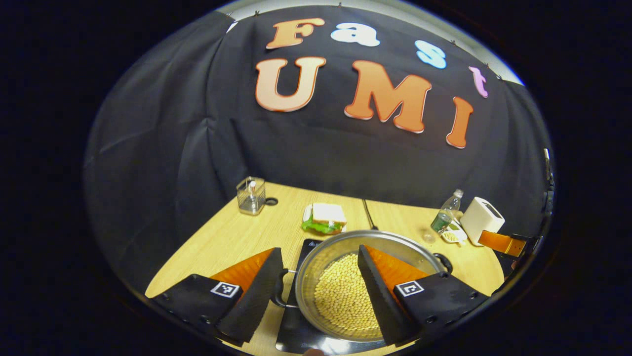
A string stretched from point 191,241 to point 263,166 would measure 21.5 in.
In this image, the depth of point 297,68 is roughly 20.0 in.
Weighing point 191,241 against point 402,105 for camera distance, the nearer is point 191,241.
